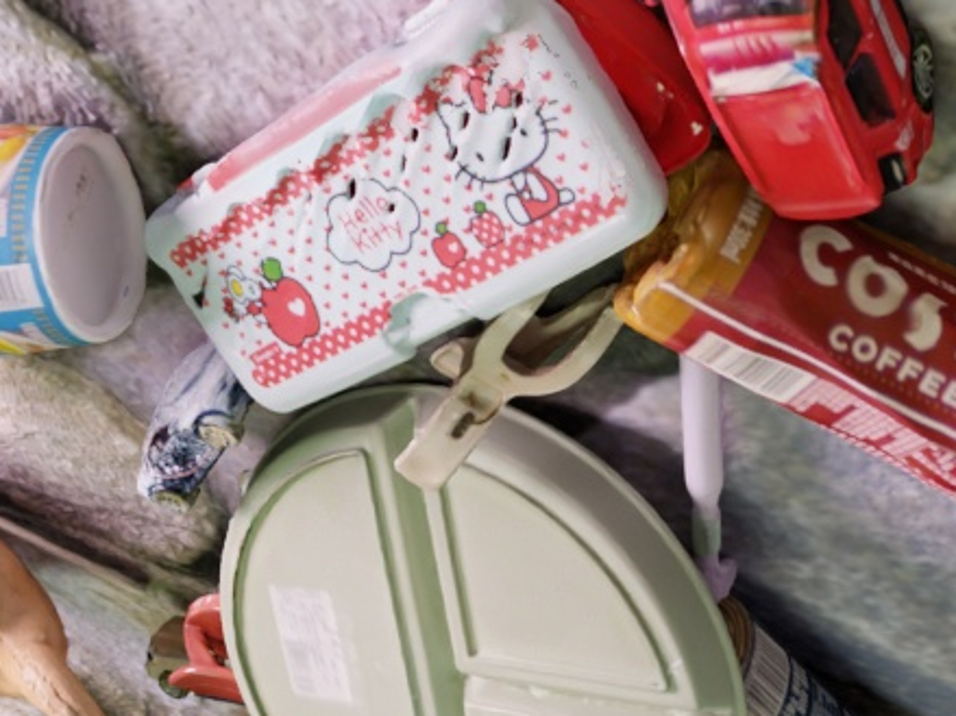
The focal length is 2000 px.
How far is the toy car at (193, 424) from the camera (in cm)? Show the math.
Edge pixels: (220, 353), (147, 499)
Actual size ≈ 6.1 cm
Size in pixels = √((220 - 147)² + (499 - 353)²) = 163 px
Depth = focal length · actual size / size in pixels = 2000 · 6.1 / 163 = 74.8 cm
